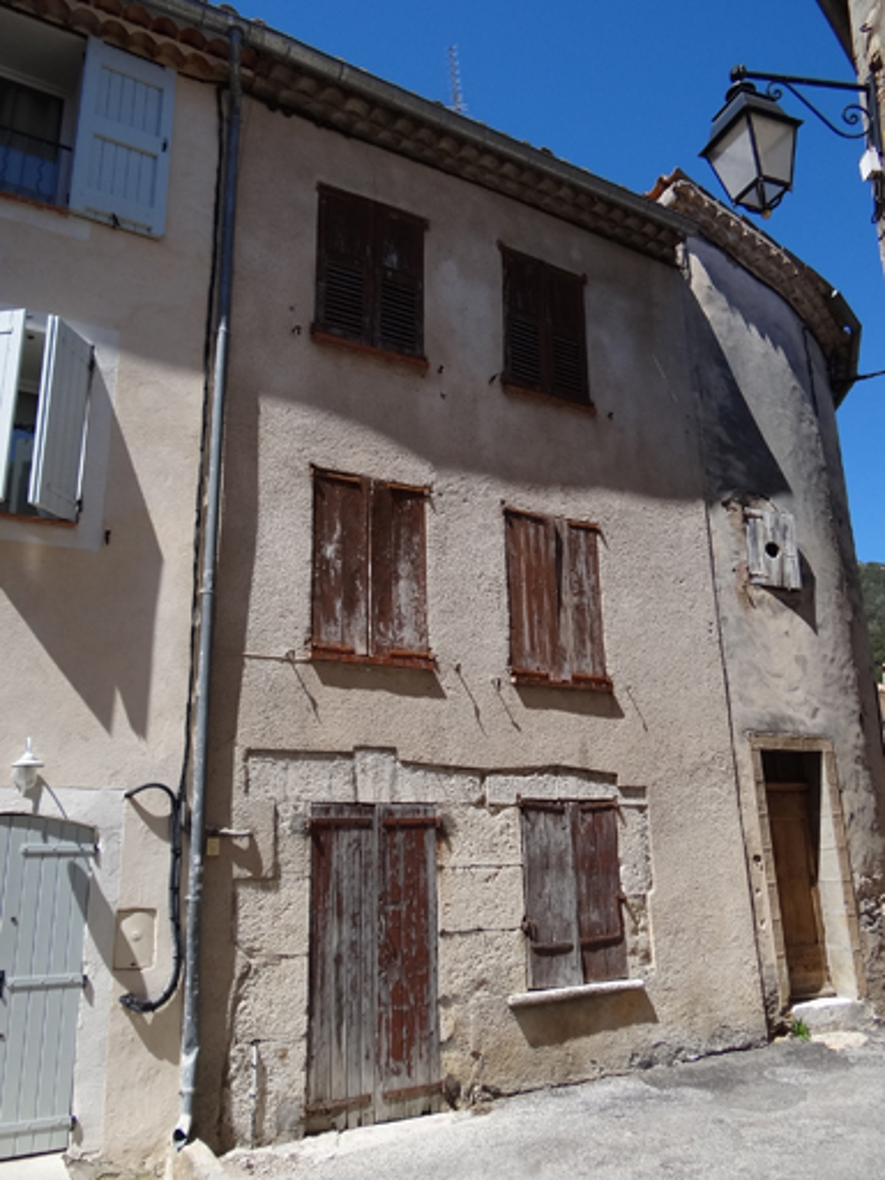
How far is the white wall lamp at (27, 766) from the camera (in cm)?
582.8
